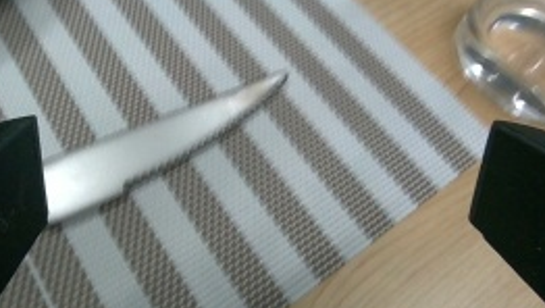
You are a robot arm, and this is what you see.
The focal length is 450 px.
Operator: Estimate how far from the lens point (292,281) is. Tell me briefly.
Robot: Close to 0.140 metres.
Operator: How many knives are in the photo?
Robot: Just one
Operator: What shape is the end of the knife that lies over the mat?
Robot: A tapered point
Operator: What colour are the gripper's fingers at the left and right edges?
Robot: The gripper's fingers are black.
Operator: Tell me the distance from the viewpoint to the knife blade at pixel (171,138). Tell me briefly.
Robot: Close to 0.149 metres.
